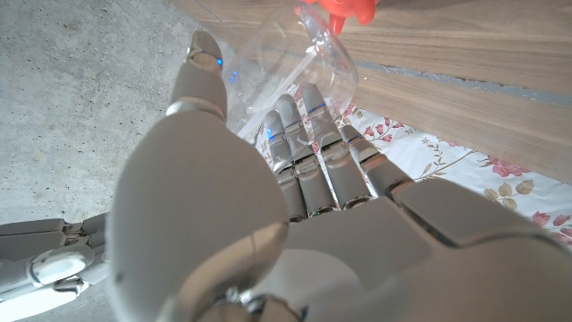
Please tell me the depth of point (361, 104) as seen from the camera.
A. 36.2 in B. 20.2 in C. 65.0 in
B
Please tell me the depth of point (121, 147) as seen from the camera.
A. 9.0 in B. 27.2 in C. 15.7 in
B
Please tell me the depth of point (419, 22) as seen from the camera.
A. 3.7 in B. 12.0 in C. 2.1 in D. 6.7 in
D
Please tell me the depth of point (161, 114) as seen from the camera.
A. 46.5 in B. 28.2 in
B
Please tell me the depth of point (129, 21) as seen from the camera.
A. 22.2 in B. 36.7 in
A
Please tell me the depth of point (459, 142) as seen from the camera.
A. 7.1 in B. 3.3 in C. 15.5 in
C
